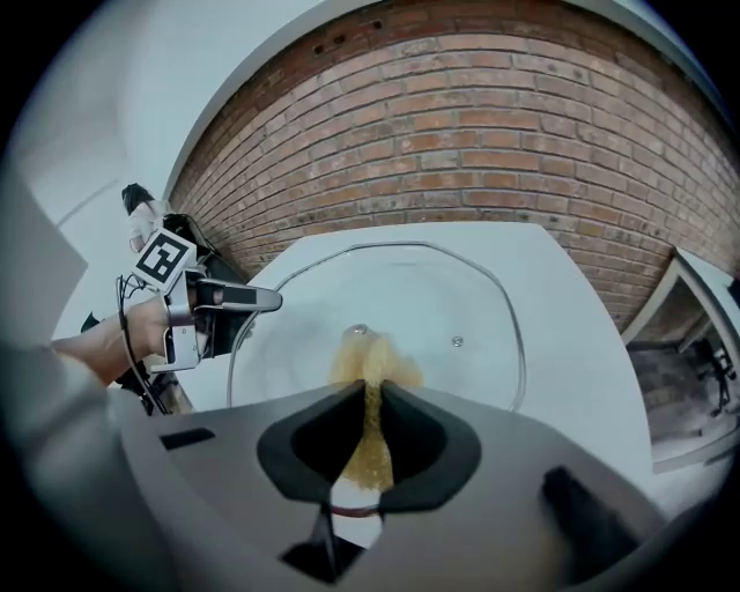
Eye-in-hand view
Input: From this vantage point, how far off is point (239, 394)? No need to be exact. Tell me briefly.
Output: About 21 centimeters from the camera.
Input: point (243, 211) or point (227, 254) nearer to camera
Answer in a sentence.
Output: The nearer one is point (243, 211).
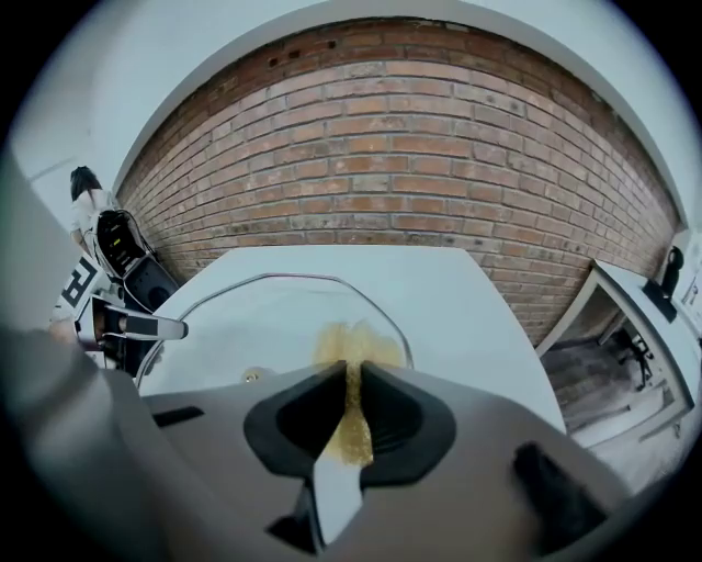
Input: From this vantage point, how far off is point (289, 217)? No need to be exact. Tell me briefly.
Output: About 59 centimeters from the camera.
Input: point (381, 281) or point (445, 160) nearer to camera
Answer in a sentence.
Output: The nearer one is point (381, 281).
